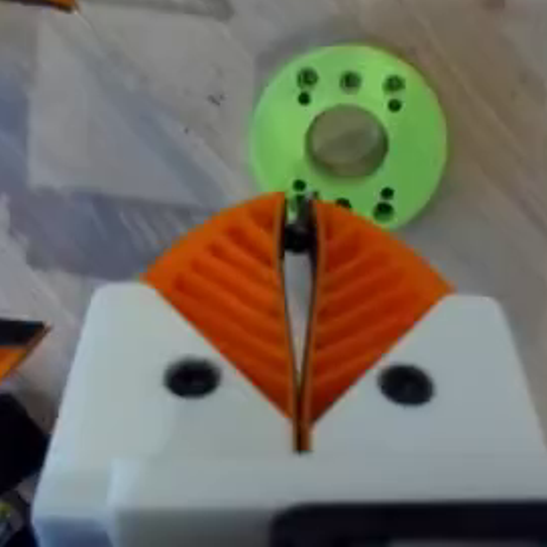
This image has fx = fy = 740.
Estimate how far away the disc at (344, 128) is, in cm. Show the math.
Actual size ≈ 8.8 cm
Endpoints: (256, 107), (447, 154)
Size in pixels = √((447 − 256)² + (154 − 107)²) = 197 px
Distance from the camera = focal length × actual size / size in pixels = 740 × 8.8 / 197 = 33.1 cm
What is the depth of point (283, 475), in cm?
10.5
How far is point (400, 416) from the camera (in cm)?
12.8
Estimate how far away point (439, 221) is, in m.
0.354
